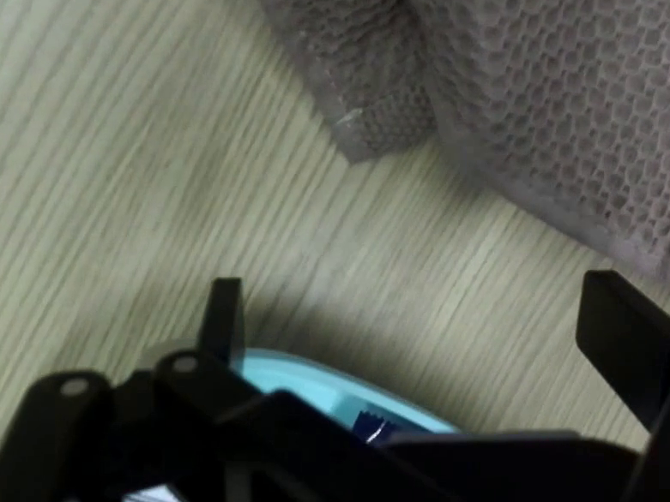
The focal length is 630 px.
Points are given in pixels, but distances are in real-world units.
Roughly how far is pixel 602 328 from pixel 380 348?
0.271ft

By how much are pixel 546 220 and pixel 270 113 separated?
8.5 centimetres

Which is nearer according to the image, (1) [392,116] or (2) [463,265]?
(1) [392,116]

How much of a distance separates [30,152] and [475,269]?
0.482ft

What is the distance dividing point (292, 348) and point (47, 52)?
4.66 inches

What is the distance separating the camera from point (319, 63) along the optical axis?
6.97 inches

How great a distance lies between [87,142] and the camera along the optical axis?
0.18 metres

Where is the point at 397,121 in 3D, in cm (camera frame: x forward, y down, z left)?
(18.9, -3.9, -1.9)

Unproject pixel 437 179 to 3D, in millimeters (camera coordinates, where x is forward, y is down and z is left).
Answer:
(206, -23, -33)

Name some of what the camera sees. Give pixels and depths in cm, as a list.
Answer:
- crumpled brown towel (623,81): 16.4 cm

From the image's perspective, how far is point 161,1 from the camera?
0.17m

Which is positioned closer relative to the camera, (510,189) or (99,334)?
(510,189)

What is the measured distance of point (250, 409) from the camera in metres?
0.09

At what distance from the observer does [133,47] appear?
0.17 metres

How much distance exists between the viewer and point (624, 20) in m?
0.16

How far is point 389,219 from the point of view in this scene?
20.6 cm

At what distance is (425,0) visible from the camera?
5.93 inches

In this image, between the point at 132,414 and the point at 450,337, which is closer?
the point at 132,414
